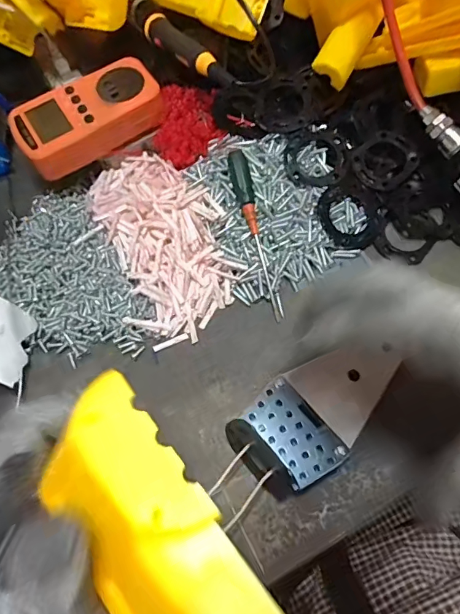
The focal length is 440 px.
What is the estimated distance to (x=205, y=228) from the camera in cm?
37.2

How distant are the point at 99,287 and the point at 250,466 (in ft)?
0.612

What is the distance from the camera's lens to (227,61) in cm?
41.2

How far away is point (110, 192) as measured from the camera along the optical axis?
0.398 meters

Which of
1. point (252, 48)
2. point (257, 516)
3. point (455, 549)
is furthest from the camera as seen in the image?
point (455, 549)

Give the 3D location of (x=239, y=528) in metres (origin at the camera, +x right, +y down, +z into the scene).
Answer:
(0.007, 0.152, 0.304)

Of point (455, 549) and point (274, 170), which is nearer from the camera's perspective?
point (274, 170)

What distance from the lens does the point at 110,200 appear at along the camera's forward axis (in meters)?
0.388

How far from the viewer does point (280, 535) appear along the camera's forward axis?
302 mm

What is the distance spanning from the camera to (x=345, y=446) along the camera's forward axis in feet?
0.986

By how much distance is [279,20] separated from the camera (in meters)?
0.421

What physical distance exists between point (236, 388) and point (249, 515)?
90mm

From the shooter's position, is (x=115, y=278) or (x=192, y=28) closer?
(x=115, y=278)

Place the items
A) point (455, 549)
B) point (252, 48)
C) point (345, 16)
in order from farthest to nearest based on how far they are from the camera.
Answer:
point (455, 549) > point (252, 48) > point (345, 16)

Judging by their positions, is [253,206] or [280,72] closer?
[253,206]

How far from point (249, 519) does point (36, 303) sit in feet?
0.781

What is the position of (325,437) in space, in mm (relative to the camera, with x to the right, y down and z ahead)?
(66, 90, 302)

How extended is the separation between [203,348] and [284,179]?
16.6 centimetres

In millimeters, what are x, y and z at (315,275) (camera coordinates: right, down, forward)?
(73, -27, 374)

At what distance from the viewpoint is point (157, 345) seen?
0.356 metres

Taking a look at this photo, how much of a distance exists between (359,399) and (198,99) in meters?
0.291

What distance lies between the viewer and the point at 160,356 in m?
0.354

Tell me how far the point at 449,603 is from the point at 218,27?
21.73 inches
